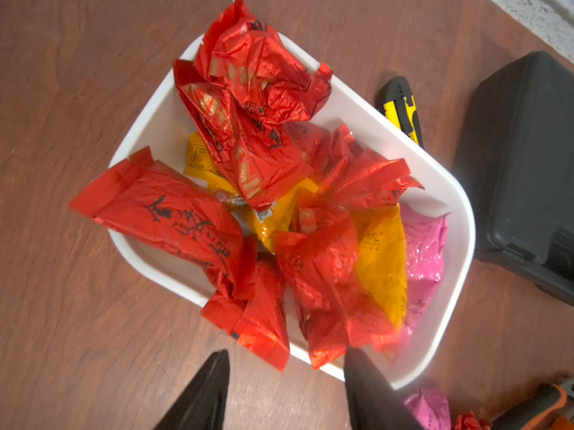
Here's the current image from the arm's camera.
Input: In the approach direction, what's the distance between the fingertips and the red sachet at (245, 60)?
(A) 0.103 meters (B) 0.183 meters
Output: A
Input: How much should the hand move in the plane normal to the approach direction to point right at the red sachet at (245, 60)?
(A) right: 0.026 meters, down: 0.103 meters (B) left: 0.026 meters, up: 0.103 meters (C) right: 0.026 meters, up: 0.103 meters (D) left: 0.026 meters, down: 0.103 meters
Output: B
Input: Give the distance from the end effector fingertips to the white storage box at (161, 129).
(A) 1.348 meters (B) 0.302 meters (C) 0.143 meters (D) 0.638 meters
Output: C
